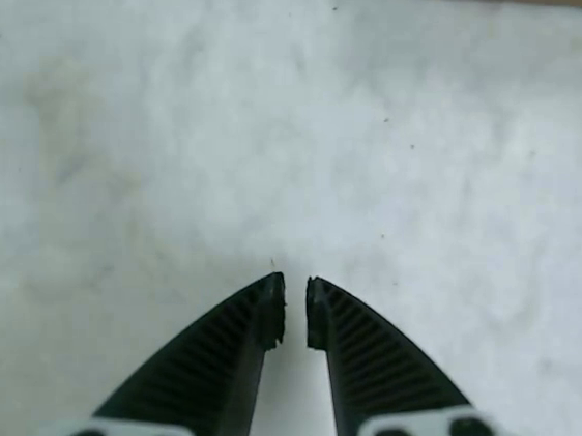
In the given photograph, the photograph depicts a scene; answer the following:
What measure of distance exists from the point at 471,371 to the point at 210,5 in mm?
157

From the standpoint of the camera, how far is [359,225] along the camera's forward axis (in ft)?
0.54

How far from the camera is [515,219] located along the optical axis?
16.3 centimetres

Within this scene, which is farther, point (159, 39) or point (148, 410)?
point (159, 39)

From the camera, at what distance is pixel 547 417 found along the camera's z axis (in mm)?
157

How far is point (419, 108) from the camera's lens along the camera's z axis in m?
0.17

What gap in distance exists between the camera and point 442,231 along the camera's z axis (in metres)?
0.16

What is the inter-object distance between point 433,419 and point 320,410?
8.4 cm

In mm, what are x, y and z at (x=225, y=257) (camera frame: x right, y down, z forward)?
(-23, 14, 162)

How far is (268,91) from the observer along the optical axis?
0.550ft

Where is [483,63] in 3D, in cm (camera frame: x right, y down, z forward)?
(6.9, -5.5, 16.8)

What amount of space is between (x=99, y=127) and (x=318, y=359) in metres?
0.11

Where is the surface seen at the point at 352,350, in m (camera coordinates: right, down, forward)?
(0.014, 0.029, 0.104)

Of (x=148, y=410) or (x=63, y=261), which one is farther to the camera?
(x=63, y=261)

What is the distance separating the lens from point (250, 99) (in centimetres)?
16.7

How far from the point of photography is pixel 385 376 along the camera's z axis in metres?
0.10

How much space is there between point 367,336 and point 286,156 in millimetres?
78

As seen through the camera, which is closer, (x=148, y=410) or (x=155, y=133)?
(x=148, y=410)

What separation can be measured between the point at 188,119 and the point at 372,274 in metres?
0.08

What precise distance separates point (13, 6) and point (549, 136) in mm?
197

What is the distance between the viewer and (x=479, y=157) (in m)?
0.17
